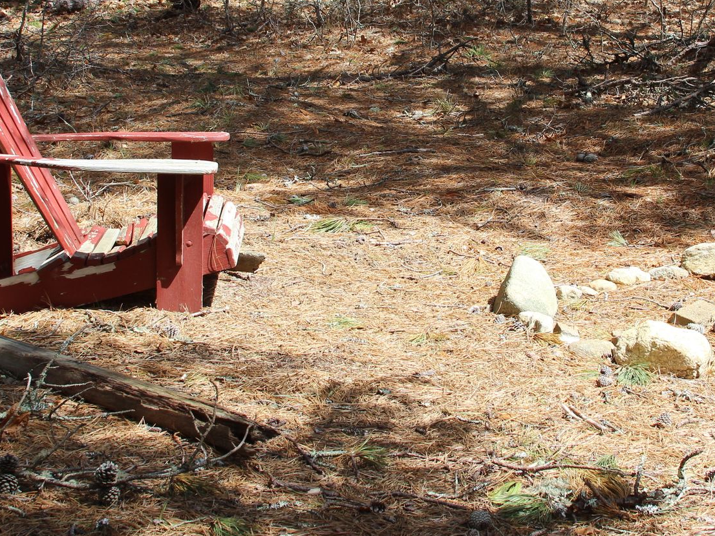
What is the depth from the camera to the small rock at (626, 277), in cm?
439.8
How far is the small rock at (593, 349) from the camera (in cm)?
345.5
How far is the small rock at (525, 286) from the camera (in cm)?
384.2
